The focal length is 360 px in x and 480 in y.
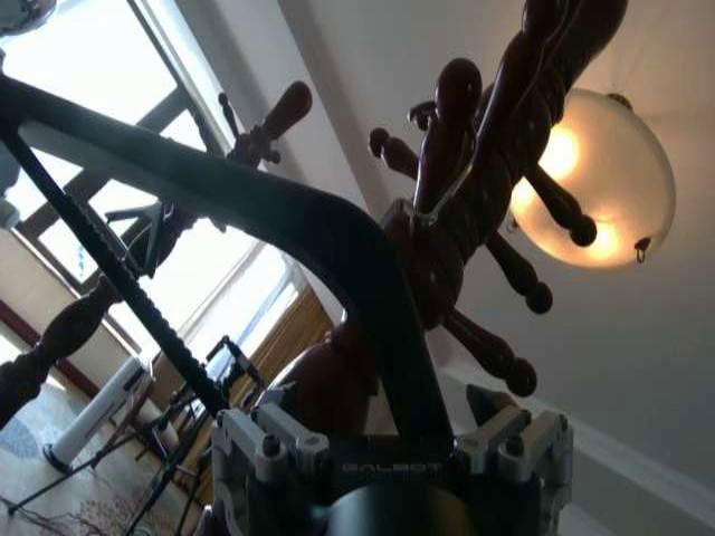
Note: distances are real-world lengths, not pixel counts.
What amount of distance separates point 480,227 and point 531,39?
12.6cm

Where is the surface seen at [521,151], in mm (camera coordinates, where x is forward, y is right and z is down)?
(370, 163, -95)

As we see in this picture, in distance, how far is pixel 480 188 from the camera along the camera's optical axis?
0.342 metres

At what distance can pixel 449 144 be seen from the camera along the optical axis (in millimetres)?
244

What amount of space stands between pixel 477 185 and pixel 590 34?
0.794ft

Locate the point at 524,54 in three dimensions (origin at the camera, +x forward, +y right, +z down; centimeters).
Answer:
(27.4, 12.4, -12.6)

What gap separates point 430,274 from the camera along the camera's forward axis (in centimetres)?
31.1

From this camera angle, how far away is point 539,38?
10.54 inches

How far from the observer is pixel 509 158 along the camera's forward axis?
35.8 cm

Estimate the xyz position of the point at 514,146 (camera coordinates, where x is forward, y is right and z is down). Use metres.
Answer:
(0.365, 0.154, -0.097)

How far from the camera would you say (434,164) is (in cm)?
25.1

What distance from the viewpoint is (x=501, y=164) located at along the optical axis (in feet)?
1.133

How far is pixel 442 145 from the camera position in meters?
0.245

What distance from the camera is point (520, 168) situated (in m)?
0.373
